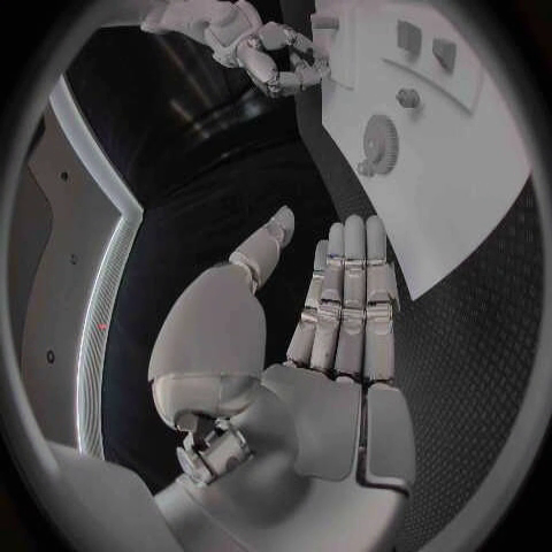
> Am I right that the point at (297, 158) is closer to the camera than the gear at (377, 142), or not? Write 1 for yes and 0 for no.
0
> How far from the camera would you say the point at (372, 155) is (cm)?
15.0 cm
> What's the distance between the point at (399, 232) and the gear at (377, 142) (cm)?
9.3 cm
